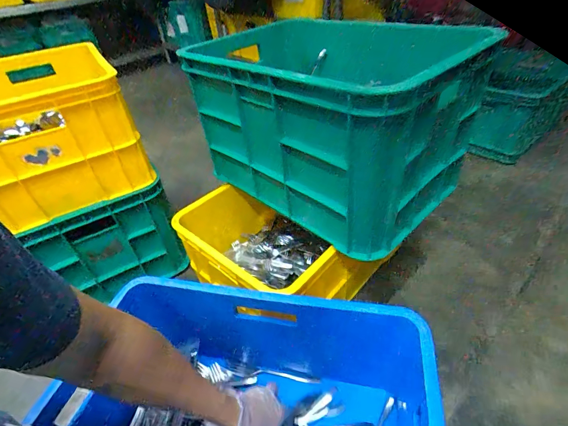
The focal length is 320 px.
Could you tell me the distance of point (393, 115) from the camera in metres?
0.385

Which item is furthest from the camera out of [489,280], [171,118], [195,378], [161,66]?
[161,66]

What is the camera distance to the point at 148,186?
0.758 m

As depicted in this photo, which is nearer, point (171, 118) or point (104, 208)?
point (104, 208)

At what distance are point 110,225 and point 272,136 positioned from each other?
0.477m

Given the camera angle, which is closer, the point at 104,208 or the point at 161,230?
the point at 104,208

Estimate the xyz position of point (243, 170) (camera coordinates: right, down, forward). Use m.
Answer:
(-0.090, -0.094, 0.710)

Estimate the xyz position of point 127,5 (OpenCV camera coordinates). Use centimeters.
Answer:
(-112.2, -148.4, 229.3)

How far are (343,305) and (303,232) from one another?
384 millimetres

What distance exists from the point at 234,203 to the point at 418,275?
54.0cm

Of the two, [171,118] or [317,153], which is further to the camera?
[171,118]

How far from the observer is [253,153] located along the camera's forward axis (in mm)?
646

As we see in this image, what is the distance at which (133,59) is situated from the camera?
234.4cm

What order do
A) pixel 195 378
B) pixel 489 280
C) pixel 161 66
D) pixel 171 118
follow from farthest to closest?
pixel 161 66 > pixel 171 118 > pixel 489 280 > pixel 195 378

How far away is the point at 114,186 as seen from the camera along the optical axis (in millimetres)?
716

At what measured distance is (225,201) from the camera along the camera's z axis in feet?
3.037

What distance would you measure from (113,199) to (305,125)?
0.495m

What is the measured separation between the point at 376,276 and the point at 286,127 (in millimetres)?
537

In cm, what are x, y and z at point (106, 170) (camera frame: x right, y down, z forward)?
(-38.6, -9.2, 69.4)

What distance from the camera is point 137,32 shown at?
7.713 feet

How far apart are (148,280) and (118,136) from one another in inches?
12.11

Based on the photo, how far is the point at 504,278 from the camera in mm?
759

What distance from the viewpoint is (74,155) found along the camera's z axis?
645mm
